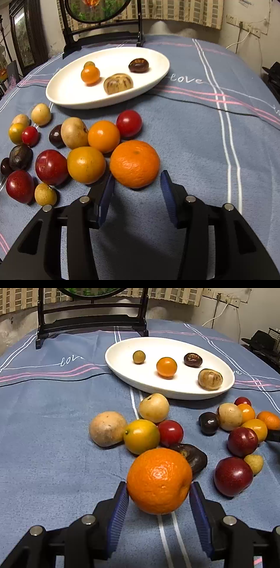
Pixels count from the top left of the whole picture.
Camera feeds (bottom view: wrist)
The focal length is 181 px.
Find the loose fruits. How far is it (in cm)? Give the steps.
Location: (155, 430)
Opposite edges: (124, 443), (158, 428)
Apparent size = sqrt((158 - 124)**2 + (443 - 428)**2) = 37 px
True size ~ 3.8 cm
Depth = focal length * true size / apparent size = 181 * 3.8 / 37 = 18.6 cm
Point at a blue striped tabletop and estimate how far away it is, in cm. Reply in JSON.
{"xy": [12, 459], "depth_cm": 16.1}
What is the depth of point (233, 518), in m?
0.073
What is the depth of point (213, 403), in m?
0.294
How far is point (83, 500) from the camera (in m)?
0.151
